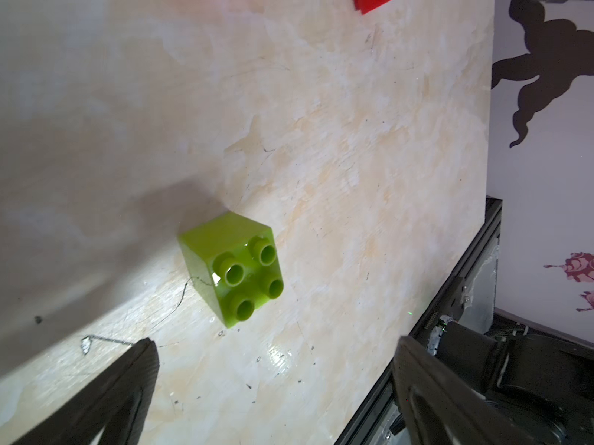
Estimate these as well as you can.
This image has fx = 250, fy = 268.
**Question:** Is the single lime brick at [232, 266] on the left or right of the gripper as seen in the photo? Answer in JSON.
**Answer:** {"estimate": "left"}

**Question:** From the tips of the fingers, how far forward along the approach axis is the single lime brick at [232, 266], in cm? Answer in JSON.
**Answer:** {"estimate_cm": 1.8}

